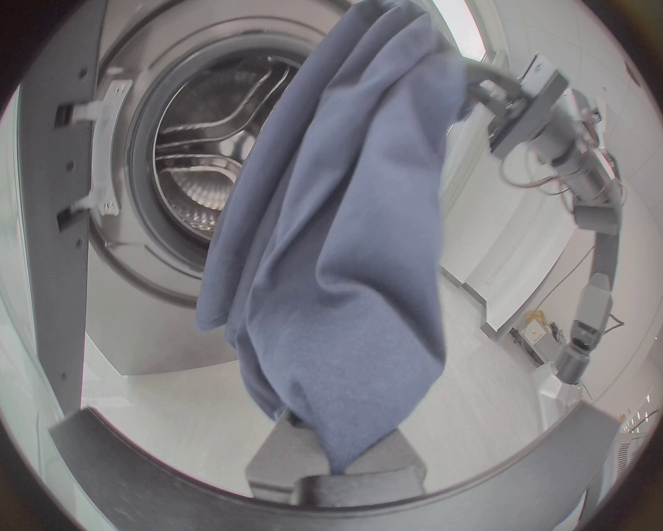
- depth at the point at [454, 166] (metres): 1.42
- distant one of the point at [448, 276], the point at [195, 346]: point at [448, 276]
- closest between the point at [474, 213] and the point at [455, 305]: point at [455, 305]
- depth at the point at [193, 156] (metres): 0.31
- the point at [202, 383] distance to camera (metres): 0.32
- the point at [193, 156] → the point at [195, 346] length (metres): 0.42
